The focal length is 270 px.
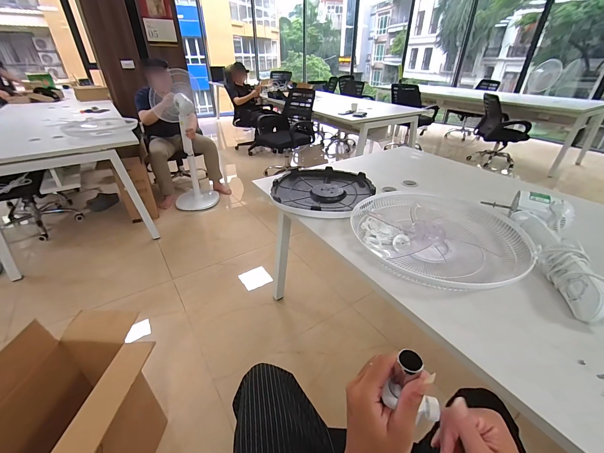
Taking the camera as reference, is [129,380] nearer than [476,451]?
No

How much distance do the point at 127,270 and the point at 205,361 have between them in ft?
4.086

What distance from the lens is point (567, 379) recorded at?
46.5 centimetres

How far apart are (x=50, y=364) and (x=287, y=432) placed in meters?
0.785

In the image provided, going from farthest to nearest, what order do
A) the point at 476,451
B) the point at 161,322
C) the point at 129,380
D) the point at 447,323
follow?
the point at 161,322 > the point at 129,380 > the point at 447,323 > the point at 476,451

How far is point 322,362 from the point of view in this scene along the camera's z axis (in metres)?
1.345

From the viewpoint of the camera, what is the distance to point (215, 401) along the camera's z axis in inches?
46.88

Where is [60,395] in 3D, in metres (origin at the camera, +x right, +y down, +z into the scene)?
(-0.746, 0.523, 0.848)

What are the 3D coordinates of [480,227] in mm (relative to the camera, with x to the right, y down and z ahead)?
(559, 4, 862)

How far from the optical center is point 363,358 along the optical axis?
1300mm

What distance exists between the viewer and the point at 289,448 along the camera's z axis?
50.4 centimetres

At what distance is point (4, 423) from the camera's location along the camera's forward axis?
70.1cm

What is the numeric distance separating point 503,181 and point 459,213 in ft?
1.747

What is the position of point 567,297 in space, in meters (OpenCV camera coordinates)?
(0.587, 0.158, 0.607)

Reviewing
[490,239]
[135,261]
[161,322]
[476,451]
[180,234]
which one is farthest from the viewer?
[180,234]

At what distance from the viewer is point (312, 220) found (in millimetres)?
922

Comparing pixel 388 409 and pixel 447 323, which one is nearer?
pixel 388 409

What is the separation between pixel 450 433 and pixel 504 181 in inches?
51.15

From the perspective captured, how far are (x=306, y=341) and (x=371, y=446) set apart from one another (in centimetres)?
119.4

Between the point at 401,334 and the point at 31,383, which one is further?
the point at 401,334

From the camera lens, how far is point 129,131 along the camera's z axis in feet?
7.025

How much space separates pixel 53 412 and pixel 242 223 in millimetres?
1877

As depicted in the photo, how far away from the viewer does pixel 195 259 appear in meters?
2.165
